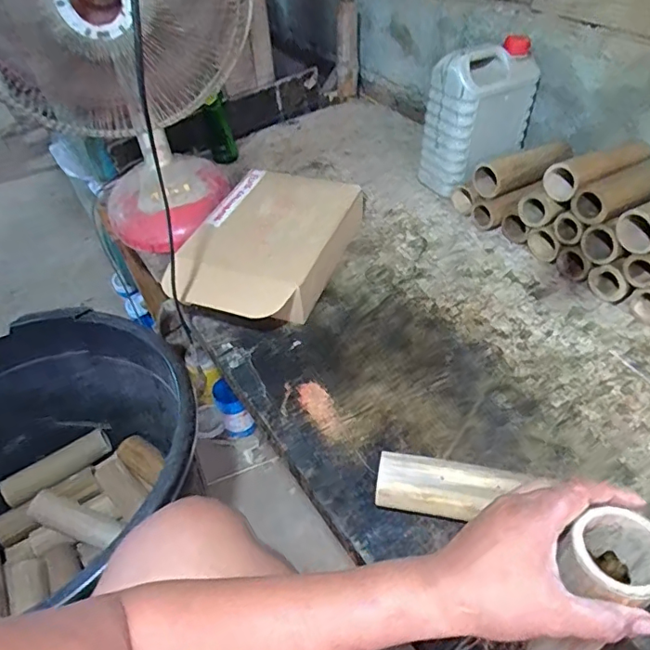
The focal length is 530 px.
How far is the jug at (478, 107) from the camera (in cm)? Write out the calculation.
Edge pixels: (476, 46), (449, 197)
Actual size ~ 26.8 cm
Size in the image = sqrt((476 - 449)**2 + (197 - 46)**2) = 153 px
Depth = focal length * actual size / size in the image = 530 * 26.8 / 153 = 92.8 cm
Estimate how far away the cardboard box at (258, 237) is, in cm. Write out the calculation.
Edge pixels: (179, 248), (347, 248)
Actual size ~ 26.1 cm
Size in the image = 347 - 179 = 168 px
Depth = focal length * actual size / size in the image = 530 * 26.1 / 168 = 82.3 cm
